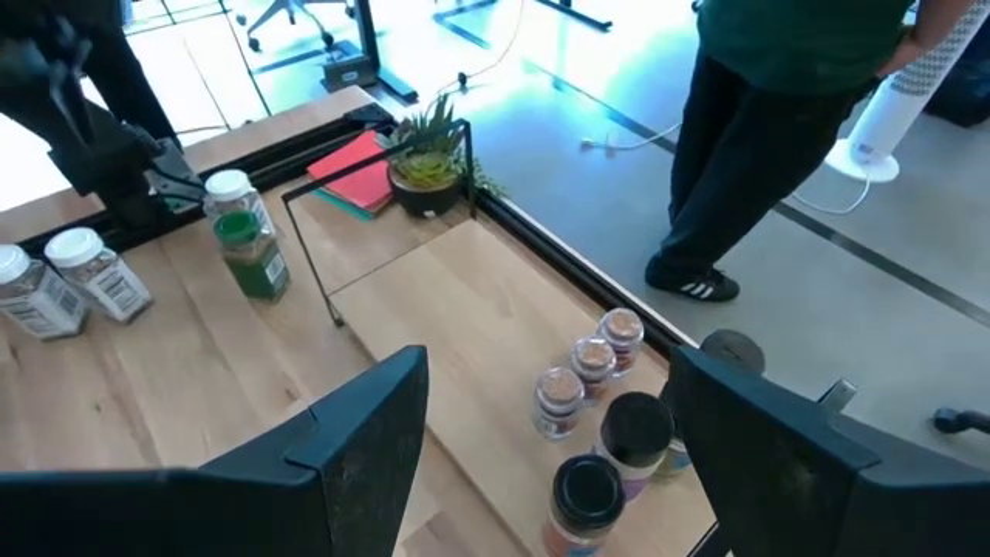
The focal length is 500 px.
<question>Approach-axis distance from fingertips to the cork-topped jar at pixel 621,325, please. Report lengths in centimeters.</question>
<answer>30.1 centimeters</answer>
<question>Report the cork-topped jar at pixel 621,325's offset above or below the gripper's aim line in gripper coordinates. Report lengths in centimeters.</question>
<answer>13.5 centimeters down</answer>
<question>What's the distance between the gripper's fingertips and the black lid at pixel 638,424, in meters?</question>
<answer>0.242 meters</answer>
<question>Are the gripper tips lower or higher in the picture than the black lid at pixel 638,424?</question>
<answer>higher</answer>
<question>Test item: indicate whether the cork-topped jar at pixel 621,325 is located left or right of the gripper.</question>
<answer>right</answer>
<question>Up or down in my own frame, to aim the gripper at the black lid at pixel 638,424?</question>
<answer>down</answer>
